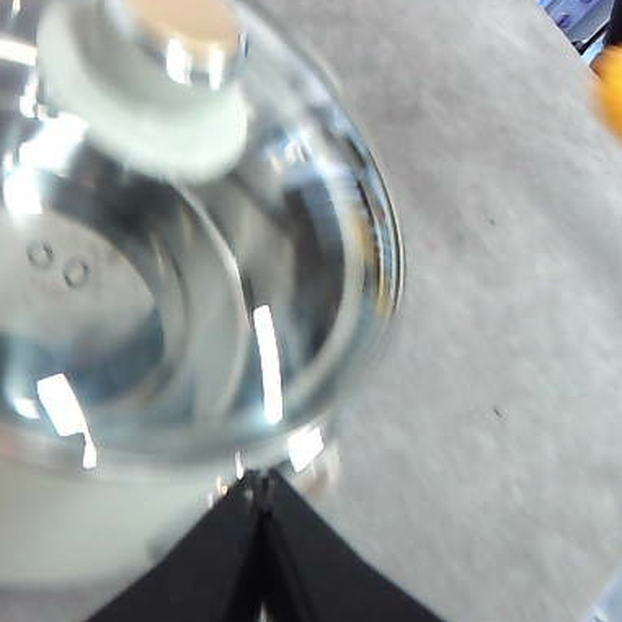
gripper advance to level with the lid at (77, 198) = 26 cm
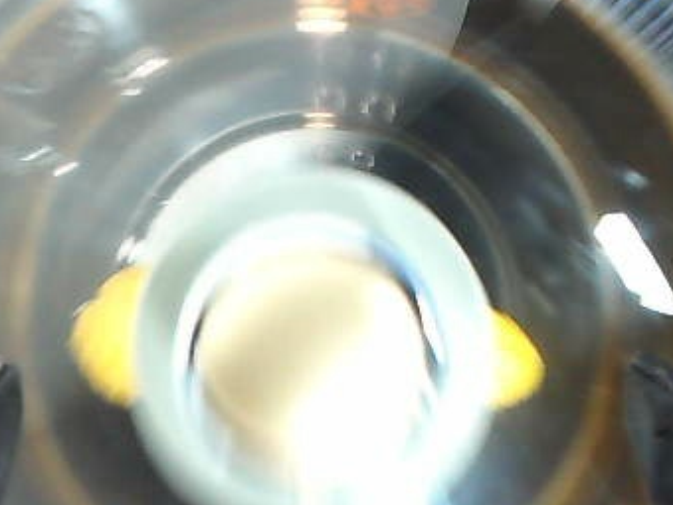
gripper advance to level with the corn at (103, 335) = 12 cm
